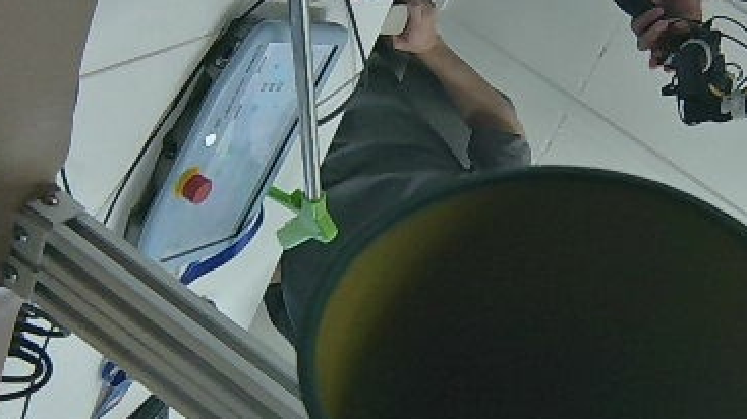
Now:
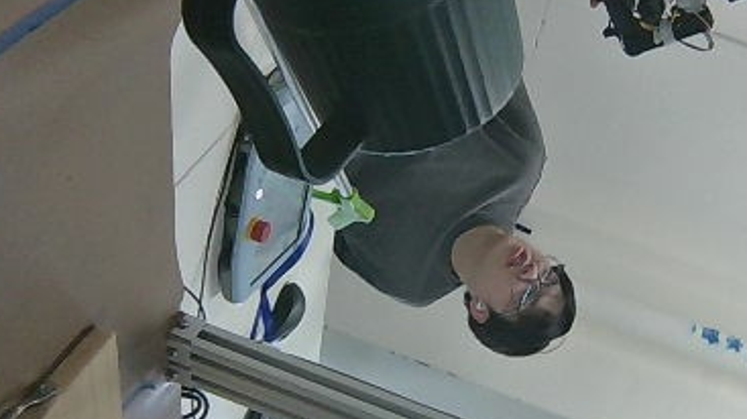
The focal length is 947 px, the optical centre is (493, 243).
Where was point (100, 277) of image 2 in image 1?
out of view
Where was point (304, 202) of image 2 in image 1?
[256, 191]
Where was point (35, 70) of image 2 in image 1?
out of view
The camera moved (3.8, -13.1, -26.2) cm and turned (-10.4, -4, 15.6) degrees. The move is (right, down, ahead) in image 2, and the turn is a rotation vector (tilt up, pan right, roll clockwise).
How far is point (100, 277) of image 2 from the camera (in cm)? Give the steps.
Match in image 1: out of view, so can't triangulate
Estimated depth ≈ 66.8 cm
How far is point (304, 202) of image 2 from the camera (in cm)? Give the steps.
Match in image 1: (256, 191)
Lens distortion: small
Corrected for the turn = (256, 191) rotated by (10.4, 4, -15.6) degrees = (292, 77)
Shift in y = 77 - 202 = -125 px
Pixels from centre = 77 - 243 = -166 px
Depth = (focal length * move down - pixels from centre * move ahead) / shift = (947 * (-13.1) - (-166) * (-26.2)) / (-125) = (-12405.7 - 4349.2) / (-125) = -16754.9 / (-125) = 134.0 cm
